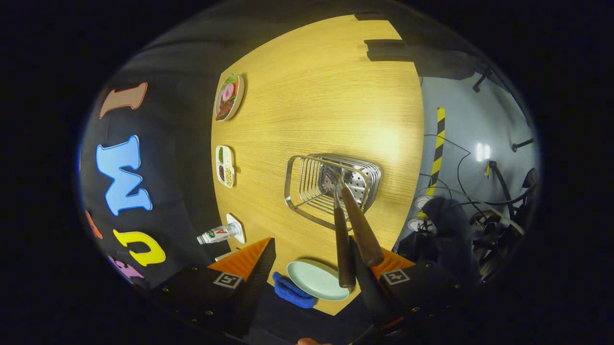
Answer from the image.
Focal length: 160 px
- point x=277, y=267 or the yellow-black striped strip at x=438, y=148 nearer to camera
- Point x=277, y=267, it seems.
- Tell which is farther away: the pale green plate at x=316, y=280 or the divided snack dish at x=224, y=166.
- The divided snack dish lies farther out.
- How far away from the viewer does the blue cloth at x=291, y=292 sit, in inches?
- About 14.5 inches.
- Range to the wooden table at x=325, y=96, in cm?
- About 24.0 centimeters from the camera.
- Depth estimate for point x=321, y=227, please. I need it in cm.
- Approximately 30.2 centimeters.
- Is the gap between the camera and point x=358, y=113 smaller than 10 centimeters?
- No.
